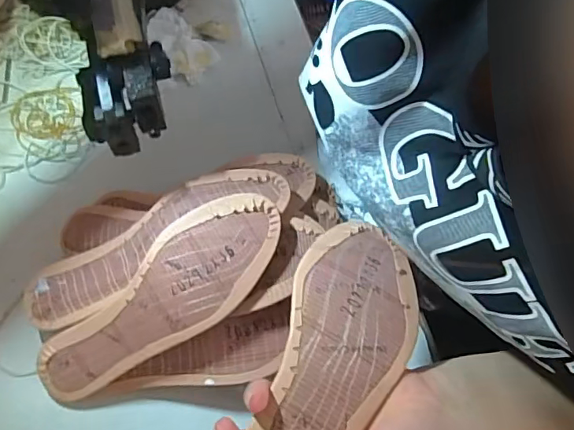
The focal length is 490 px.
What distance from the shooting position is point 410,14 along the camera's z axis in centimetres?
22.9

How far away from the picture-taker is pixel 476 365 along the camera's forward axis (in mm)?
310

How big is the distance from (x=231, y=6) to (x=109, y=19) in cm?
29.2

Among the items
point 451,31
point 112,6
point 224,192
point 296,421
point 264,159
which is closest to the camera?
point 451,31

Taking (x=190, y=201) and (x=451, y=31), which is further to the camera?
(x=190, y=201)

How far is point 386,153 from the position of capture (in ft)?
0.933

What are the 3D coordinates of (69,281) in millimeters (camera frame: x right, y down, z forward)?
(-176, 54, 394)

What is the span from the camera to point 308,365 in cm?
27.0

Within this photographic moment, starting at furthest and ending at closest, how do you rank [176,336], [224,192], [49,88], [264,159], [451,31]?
[49,88] > [264,159] > [224,192] > [176,336] > [451,31]

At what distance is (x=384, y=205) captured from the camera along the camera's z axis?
11.23 inches

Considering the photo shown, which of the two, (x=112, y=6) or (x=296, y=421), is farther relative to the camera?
(x=112, y=6)

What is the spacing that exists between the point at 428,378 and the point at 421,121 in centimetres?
14.3

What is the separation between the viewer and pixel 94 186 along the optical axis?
481 millimetres

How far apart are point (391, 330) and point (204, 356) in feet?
0.538

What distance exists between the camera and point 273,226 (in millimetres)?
378

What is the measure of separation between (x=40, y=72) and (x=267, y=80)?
24.5 centimetres

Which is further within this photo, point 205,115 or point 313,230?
point 205,115

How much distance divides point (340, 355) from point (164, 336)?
0.150m

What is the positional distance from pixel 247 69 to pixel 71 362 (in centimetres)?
34.7

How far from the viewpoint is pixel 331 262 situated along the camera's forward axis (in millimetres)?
312

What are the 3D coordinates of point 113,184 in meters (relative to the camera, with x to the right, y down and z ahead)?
(-0.173, -0.031, 0.486)

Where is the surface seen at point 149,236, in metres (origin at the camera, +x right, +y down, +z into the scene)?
(-0.109, 0.017, 0.384)

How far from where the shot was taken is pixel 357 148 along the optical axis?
29.4cm
